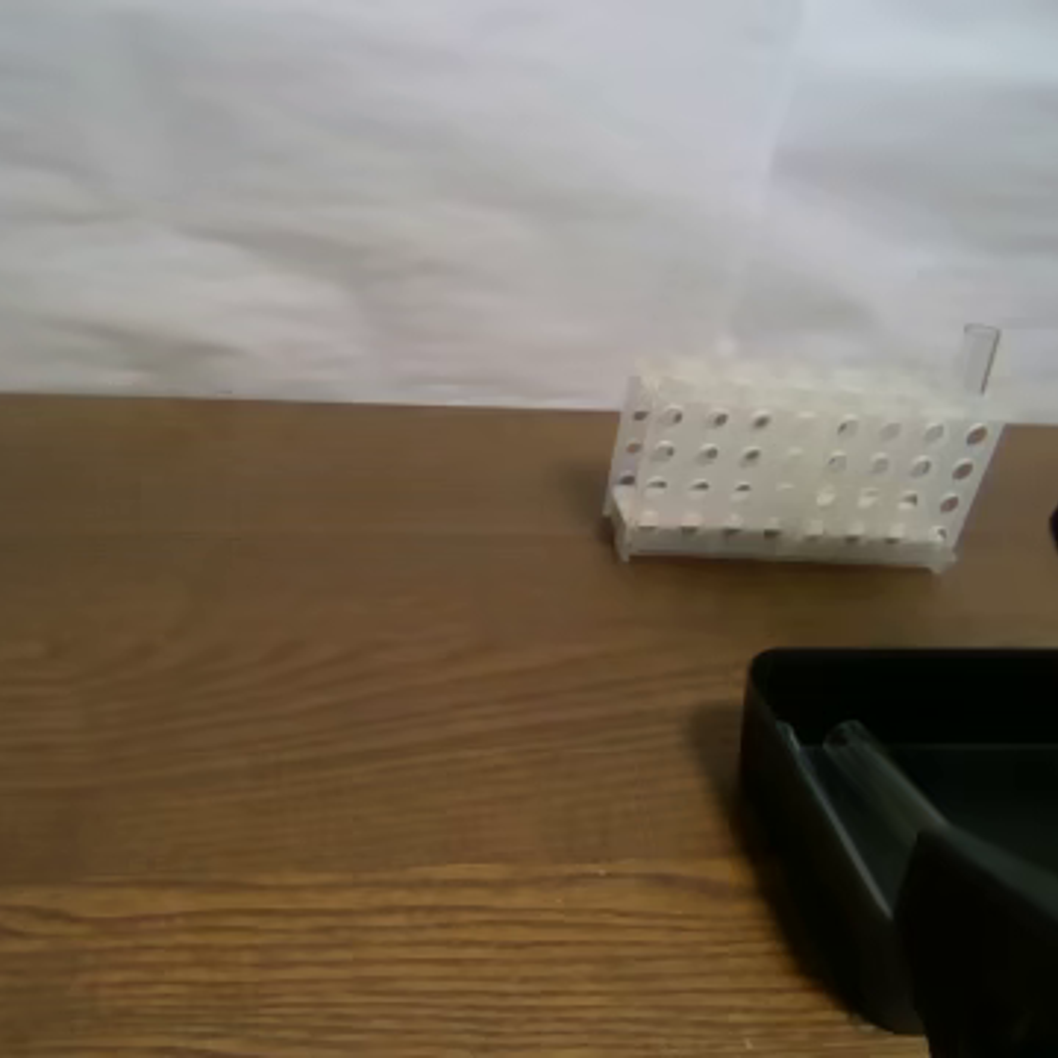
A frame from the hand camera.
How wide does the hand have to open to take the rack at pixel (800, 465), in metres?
0.099 metres
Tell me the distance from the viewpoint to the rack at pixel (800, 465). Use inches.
18.8 inches
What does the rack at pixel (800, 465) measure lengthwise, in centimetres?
19.0 centimetres
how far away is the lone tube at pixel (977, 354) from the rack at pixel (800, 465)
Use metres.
0.288 metres
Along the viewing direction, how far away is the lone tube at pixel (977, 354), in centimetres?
66.4 centimetres
